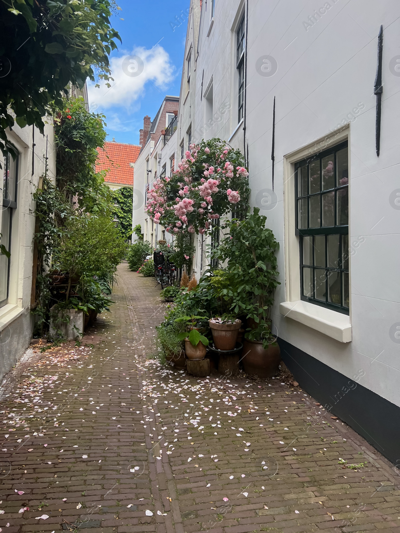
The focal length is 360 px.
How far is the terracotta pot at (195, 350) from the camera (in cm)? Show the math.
Opposite edges: (185, 349), (206, 349)
Physical size ≈ 28.1 cm
Size in the image = 206 - 185 = 21 px
Depth = focal length × physical size / size in the image = 360 × 28.1 / 21 = 481.7 cm
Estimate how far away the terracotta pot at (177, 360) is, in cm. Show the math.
Opposite edges: (166, 359), (186, 359)
Physical size ≈ 28.0 cm
Size in the image = 186 - 166 = 20 px
Depth = focal length × physical size / size in the image = 360 × 28.0 / 20 = 504.0 cm
